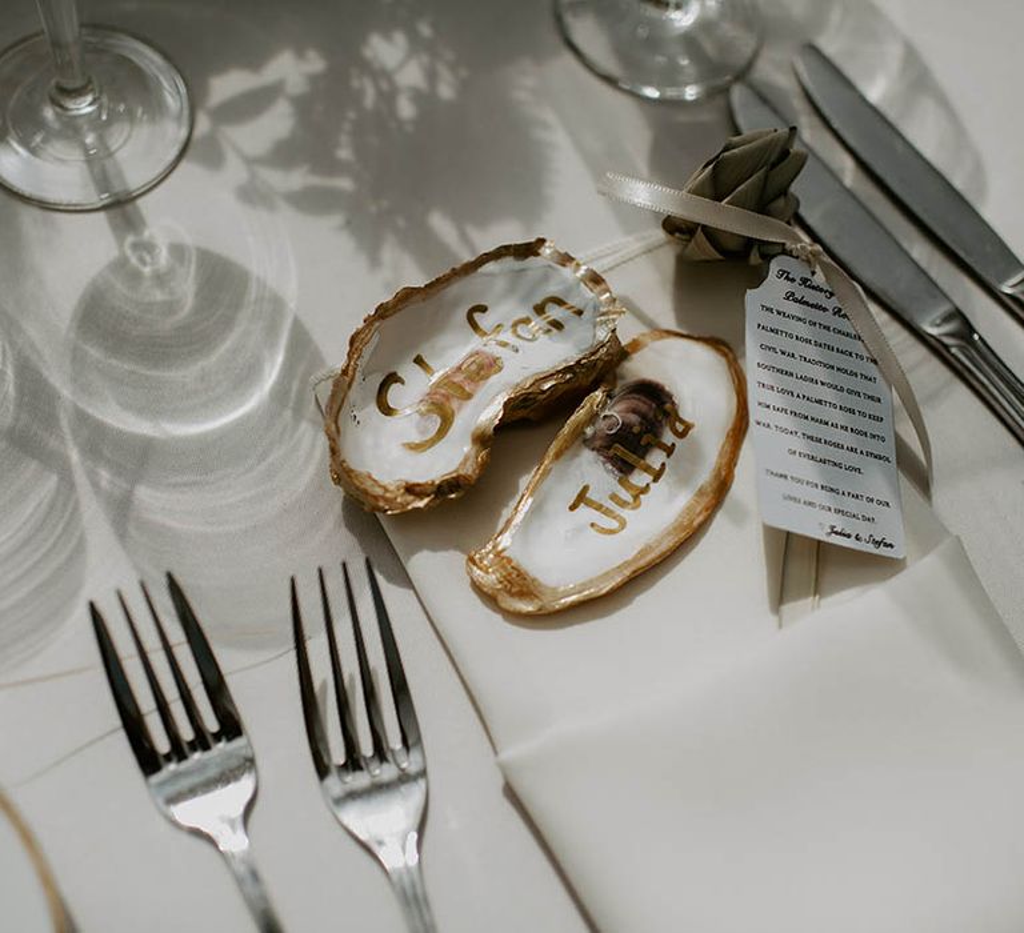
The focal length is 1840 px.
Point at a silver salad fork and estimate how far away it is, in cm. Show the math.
Position in the image: (196, 760)
Endpoints: (119, 592), (266, 931)
Size in the image = sqrt((266 - 119)^2 + (931 - 592)^2) = 369 px
Real size ≈ 8.4 cm
Distance from the camera = focal length * real size / size in the image = 1840 * 8.4 / 369 = 41.9 cm
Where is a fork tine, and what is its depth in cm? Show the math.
Position in the image: (366, 675)
Endpoints: (343, 561), (383, 757)
Size in the image = sqrt((383 - 343)^2 + (757 - 561)^2) = 200 px
Real size ≈ 4.6 cm
Distance from the camera = focal length * real size / size in the image = 1840 * 4.6 / 200 = 42.3 cm
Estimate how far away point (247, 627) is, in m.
0.445
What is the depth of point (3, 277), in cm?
48.3
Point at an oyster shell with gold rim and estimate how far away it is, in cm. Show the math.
Position in the image: (463, 372)
Endpoints: (332, 473), (591, 271)
Size in the image = sqrt((591 - 332)^2 + (473 - 271)^2) = 328 px
Real size ≈ 8.1 cm
Distance from the camera = focal length * real size / size in the image = 1840 * 8.1 / 328 = 45.4 cm
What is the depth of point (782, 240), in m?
0.465
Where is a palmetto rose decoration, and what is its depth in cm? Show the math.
Position in the image: (744, 188)
Endpoints: (691, 259), (794, 127)
Size in the image = sqrt((794 - 691)^2 + (259 - 127)^2) = 167 px
Real size ≈ 4.2 cm
Distance from the camera = focal length * real size / size in the image = 1840 * 4.2 / 167 = 46.3 cm
